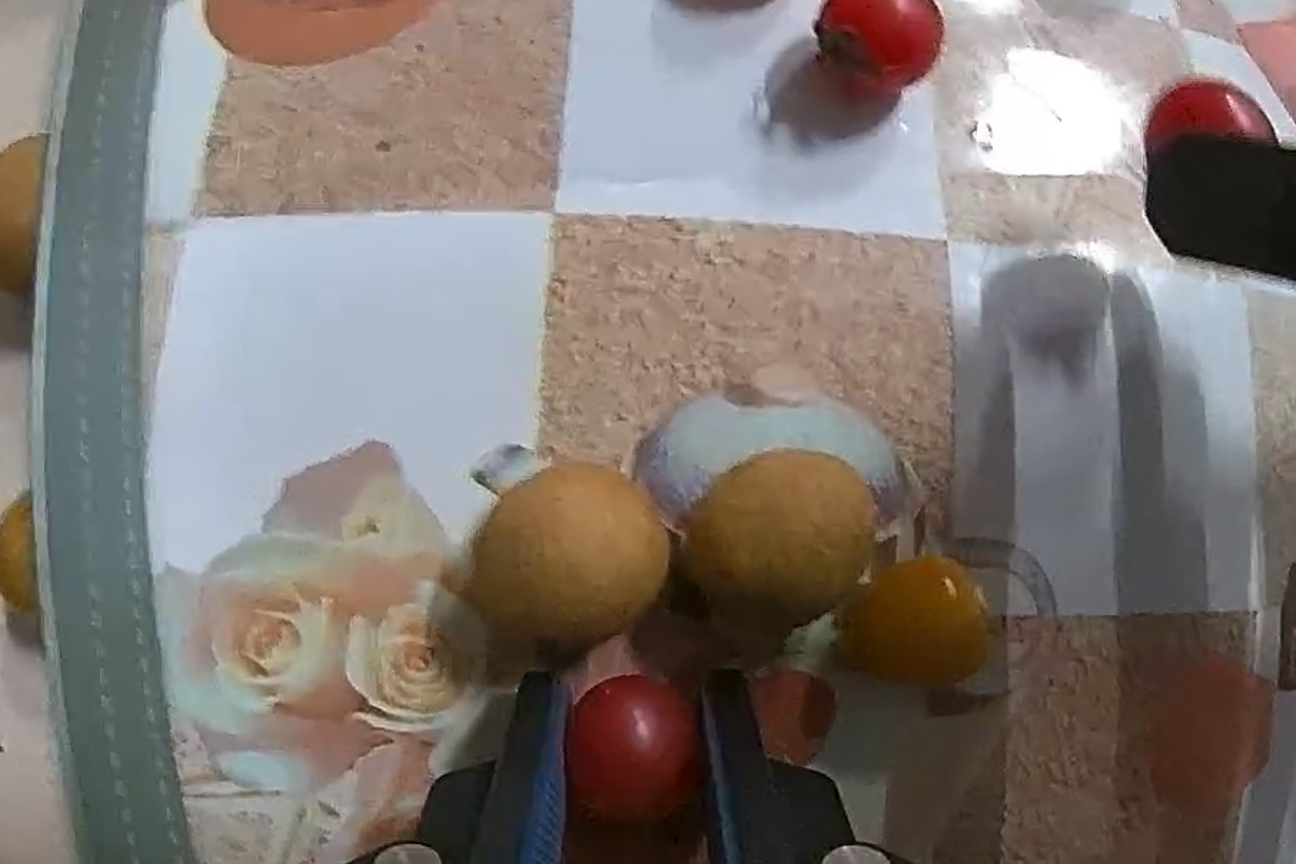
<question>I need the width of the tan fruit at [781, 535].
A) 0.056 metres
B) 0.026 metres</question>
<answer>B) 0.026 metres</answer>
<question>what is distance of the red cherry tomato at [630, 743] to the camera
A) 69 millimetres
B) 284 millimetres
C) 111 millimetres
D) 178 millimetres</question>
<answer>C) 111 millimetres</answer>
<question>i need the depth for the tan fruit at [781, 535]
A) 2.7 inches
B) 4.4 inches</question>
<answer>B) 4.4 inches</answer>
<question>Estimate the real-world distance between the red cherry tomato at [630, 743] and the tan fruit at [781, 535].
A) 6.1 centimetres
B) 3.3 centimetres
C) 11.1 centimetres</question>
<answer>B) 3.3 centimetres</answer>
